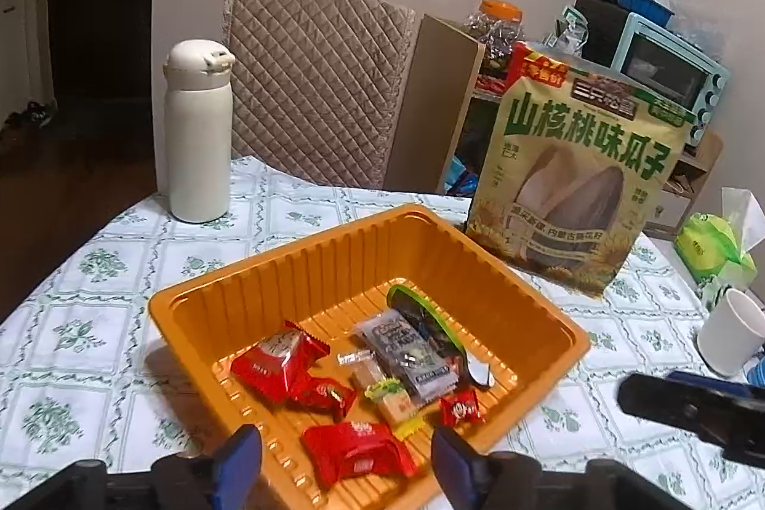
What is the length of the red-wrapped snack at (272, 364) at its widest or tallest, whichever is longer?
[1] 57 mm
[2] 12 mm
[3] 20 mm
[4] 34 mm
[1] 57 mm
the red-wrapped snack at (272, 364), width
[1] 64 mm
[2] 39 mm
[2] 39 mm
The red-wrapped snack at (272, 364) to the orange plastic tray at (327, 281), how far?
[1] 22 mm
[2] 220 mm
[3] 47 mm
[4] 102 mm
[4] 102 mm
